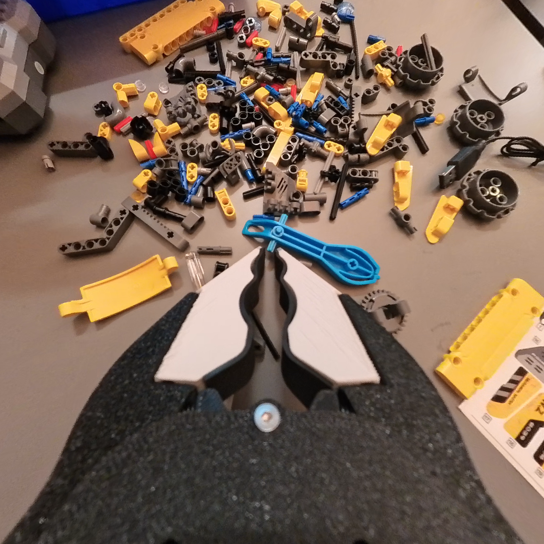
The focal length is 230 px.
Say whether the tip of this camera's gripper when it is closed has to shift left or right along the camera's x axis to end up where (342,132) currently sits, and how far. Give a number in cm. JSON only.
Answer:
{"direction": "right", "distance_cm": 5.5}

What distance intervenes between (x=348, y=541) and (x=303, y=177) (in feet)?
0.579

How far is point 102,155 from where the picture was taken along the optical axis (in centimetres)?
16.8

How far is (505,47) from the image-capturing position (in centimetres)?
21.3

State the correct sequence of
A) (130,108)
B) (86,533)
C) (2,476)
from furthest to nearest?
(130,108) → (2,476) → (86,533)

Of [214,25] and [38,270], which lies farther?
[214,25]

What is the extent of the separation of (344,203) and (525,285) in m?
0.134

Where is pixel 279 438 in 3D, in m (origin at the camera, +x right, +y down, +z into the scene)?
(0.002, 0.036, 0.050)

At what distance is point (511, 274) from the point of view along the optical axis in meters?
0.164

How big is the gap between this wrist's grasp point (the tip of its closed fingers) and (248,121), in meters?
0.112

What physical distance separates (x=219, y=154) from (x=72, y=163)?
11.0cm

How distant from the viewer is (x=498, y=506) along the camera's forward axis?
5.20 inches

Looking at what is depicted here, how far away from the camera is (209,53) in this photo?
0.638 feet

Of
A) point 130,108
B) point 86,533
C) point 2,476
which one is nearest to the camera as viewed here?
point 86,533

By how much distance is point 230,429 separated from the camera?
0.050 meters

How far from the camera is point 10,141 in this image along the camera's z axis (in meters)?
0.173

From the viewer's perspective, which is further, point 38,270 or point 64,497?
point 38,270

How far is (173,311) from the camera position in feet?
0.284

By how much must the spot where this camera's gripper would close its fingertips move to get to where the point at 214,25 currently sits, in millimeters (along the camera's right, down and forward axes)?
(-51, -204, 49)

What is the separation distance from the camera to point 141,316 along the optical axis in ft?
0.490

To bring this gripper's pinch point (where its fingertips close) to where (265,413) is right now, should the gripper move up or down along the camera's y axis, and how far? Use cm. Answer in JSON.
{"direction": "down", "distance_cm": 5.0}

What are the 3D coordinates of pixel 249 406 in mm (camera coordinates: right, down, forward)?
(-14, 82, 140)

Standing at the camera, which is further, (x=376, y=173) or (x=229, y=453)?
(x=376, y=173)

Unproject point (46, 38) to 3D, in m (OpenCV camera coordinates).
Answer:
(-0.173, -0.180, 0.176)

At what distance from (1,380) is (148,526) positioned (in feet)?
0.576

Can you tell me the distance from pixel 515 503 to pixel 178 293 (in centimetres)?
23.8

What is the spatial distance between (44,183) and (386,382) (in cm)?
24.4
